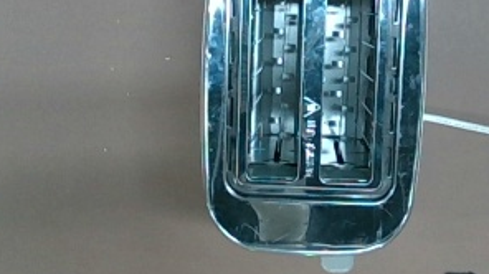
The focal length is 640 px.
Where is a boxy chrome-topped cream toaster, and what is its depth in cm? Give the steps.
Location: (313, 93)
Opposite edges: (204, 78), (423, 78)
Size in the image = 423 - 204 = 219 px
Actual size ~ 15.3 cm
Depth = focal length * actual size / size in the image = 640 * 15.3 / 219 = 44.7 cm
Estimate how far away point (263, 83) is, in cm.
51.5
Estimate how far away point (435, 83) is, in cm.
62.3
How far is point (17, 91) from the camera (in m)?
0.629
